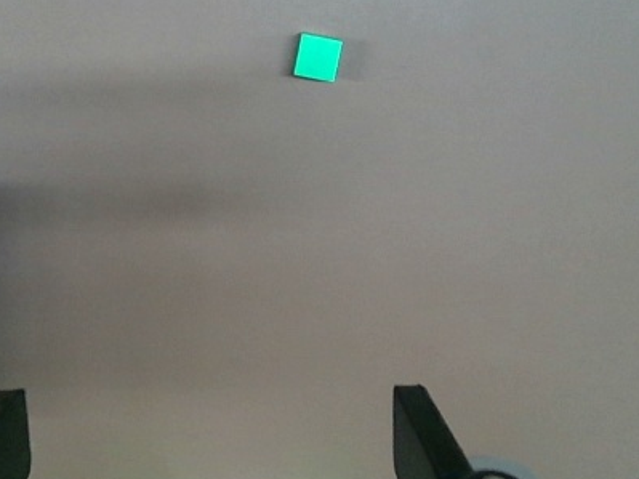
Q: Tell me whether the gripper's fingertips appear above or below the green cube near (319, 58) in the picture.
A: Below.
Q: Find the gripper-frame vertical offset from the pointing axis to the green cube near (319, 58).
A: Up: 0.113 m.
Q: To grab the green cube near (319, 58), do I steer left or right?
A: Right.
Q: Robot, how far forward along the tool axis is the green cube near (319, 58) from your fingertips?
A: Approximately 0.373 m.
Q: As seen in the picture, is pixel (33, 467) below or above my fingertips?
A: Below.
